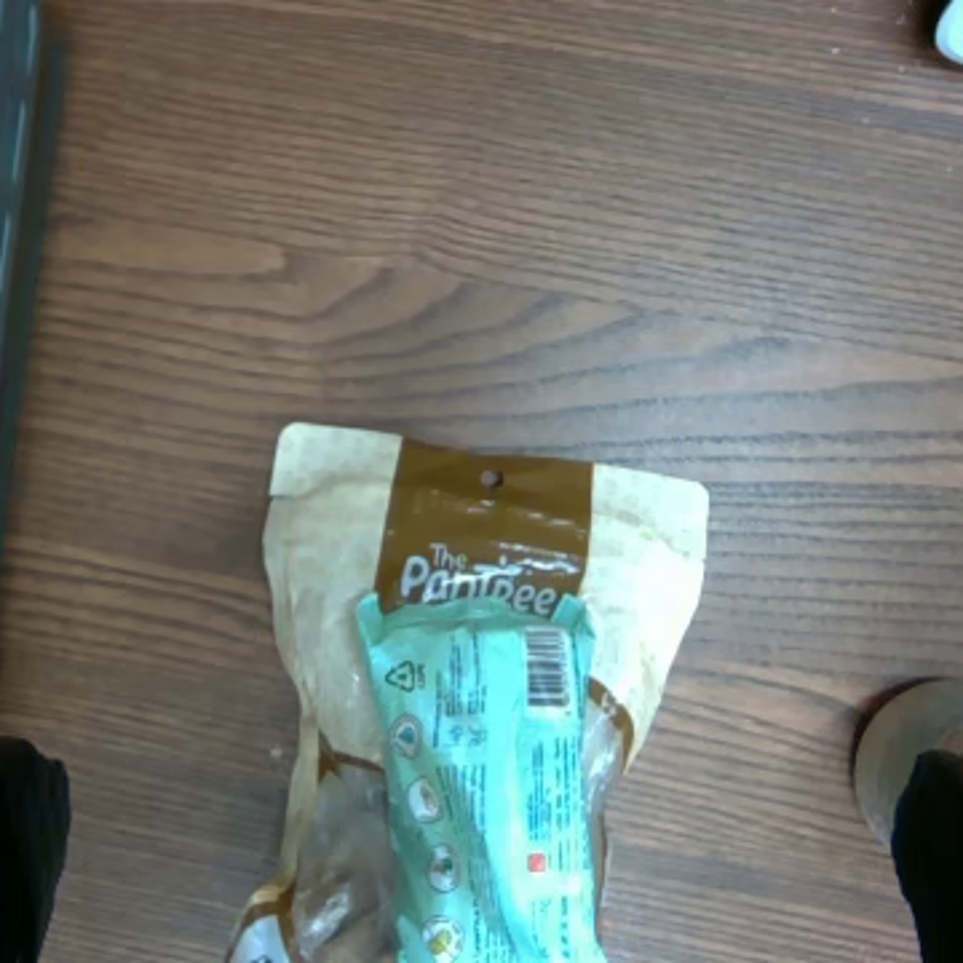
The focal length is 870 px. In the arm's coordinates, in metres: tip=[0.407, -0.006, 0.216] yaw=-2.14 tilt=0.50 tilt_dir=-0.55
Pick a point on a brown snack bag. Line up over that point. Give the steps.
Brown snack bag: pixel (418, 522)
Going straight down, the gripper lands at: (471, 613)
Offset right in the image ~ -0.019 m
Offset up in the image ~ 0.028 m
Image right, in the arm's axes = (cos(yaw), sin(yaw)) = (cos(-2.14), sin(-2.14)) = (-0.539, -0.842)
Image up, in the arm's axes = (-sin(yaw), cos(yaw)) = (0.842, -0.539)
Move = offset right * image right + offset up * image up = -0.019 * (-0.539, -0.842) + 0.028 * (0.842, -0.539) = (0.034, 0.001) m
Goal = tip + move = (0.407, -0.006) + (0.034, 0.001) = (0.441, -0.005) m
Distance to move = sqrt(0.034**2 + 0.001**2) = 0.034 m
Lined up before the move (within 0.02 m)? 0.034 >= 0.02, so no
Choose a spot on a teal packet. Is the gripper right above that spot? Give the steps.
Teal packet: pixel (477, 664)
Going straight down, the gripper lands at: (471, 613)
Offset right in the image ~ 0.001 m
Offset up in the image ~ -0.015 m
Image right, in the arm's axes = (cos(yaw), sin(yaw)) = (cos(-2.14), sin(-2.14)) = (-0.539, -0.842)
Image up, in the arm's axes = (-sin(yaw), cos(yaw)) = (0.842, -0.539)
Move = offset right * image right + offset up * image up = 0.001 * (-0.539, -0.842) + (-0.015) * (0.842, -0.539) = (-0.013, 0.007) m
Goal = tip + move = (0.407, -0.006) + (-0.013, 0.007) = (0.394, 0.001) m
Distance to move = sqrt((-0.013)**2 + 0.007**2) = 0.015 m
Lined up (within 0.02 m)? 0.015 < 0.02, so yes
